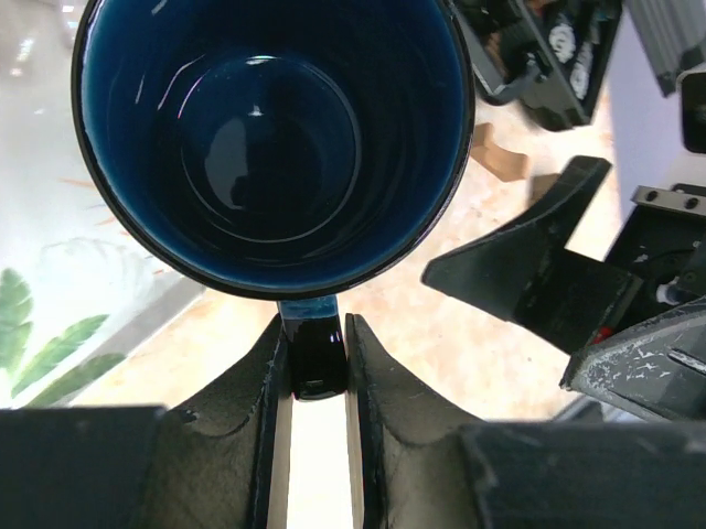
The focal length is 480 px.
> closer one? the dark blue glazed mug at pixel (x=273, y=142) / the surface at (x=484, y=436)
the surface at (x=484, y=436)
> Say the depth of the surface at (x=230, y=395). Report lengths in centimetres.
8.2 centimetres
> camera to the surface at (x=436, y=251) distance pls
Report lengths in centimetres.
44.3 centimetres
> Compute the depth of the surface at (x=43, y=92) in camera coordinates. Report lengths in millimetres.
230 millimetres
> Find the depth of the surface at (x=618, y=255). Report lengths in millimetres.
256 millimetres
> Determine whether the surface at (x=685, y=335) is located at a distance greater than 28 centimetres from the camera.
no
